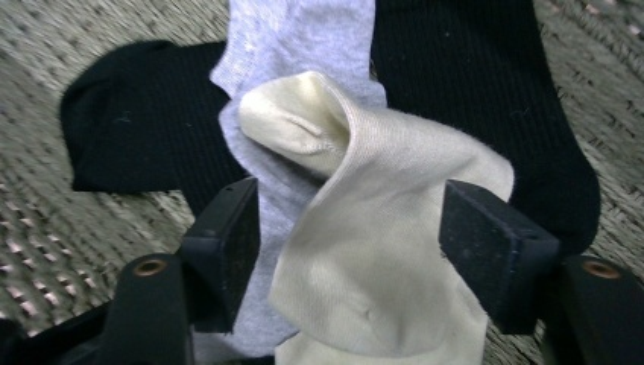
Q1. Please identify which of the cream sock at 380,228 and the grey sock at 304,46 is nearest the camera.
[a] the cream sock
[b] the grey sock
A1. a

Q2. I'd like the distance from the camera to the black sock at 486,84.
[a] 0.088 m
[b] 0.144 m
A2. b

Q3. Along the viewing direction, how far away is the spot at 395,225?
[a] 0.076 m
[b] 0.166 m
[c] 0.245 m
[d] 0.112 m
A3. d

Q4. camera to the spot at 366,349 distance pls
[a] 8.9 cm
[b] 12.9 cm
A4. b

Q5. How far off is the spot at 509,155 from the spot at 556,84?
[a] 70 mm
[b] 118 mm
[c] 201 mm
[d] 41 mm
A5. d

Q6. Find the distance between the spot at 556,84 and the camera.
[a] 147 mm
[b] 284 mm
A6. a

